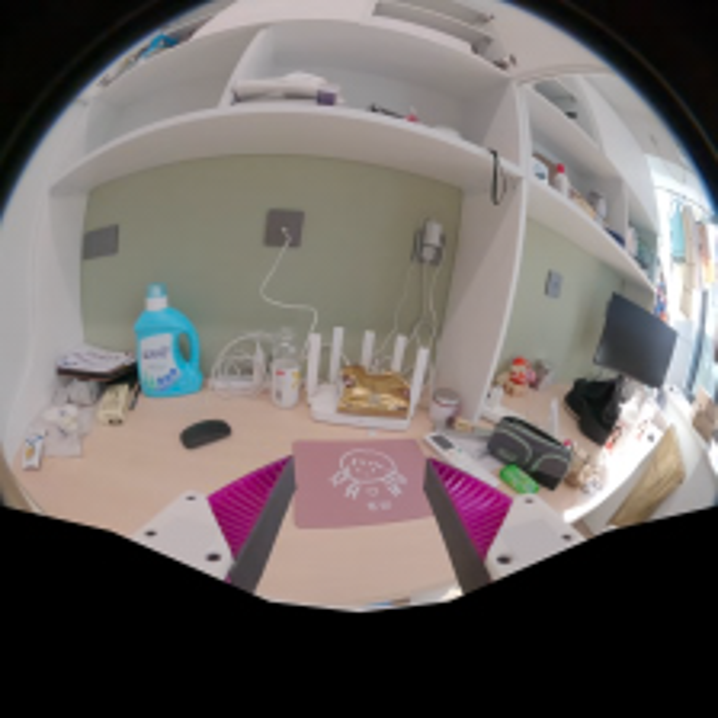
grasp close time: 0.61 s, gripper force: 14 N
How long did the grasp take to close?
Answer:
0.61 s
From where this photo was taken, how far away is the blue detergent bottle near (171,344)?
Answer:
55 centimetres.
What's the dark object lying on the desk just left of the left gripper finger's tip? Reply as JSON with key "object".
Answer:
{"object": "computer mouse"}
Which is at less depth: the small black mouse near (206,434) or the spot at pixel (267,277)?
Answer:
The small black mouse near (206,434).
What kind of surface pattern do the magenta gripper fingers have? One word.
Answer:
Ridged
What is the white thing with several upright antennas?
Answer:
It's a Wi-Fi router.
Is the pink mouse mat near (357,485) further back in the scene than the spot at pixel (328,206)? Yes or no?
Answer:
No.
